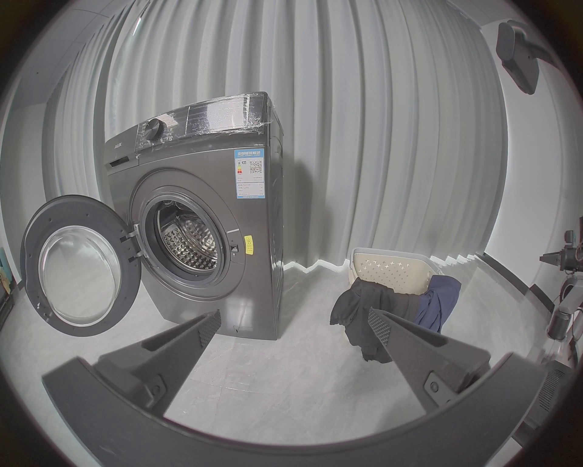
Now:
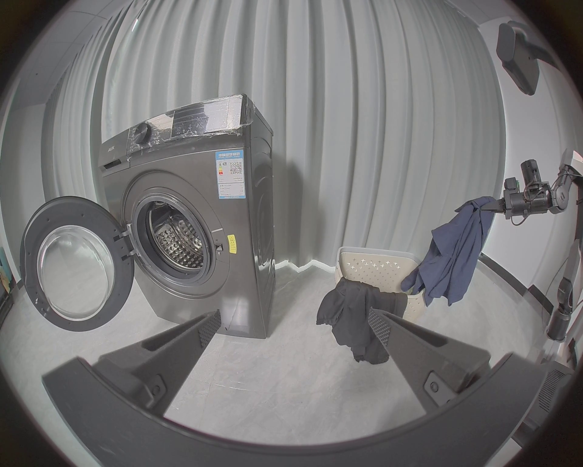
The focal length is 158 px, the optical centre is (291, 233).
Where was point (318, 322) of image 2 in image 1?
[332, 322]
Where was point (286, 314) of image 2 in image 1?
[295, 315]
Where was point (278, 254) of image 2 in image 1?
[286, 255]
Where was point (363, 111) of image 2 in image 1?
[371, 112]
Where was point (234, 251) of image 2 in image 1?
[251, 252]
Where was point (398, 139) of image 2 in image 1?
[405, 140]
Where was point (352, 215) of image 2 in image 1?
[359, 216]
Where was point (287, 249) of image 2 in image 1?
[294, 250]
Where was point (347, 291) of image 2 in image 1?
[362, 291]
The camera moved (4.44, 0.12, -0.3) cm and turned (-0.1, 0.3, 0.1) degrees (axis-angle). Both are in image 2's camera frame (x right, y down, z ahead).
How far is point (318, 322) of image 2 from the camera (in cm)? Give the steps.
Match in image 1: (332, 322)
Lens distortion: too large to triangulate
Estimated depth ≈ 49.8 cm
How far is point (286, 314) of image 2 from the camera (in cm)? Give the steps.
Match in image 1: (295, 315)
Lens distortion: too large to triangulate
Estimated depth ≈ 74.7 cm
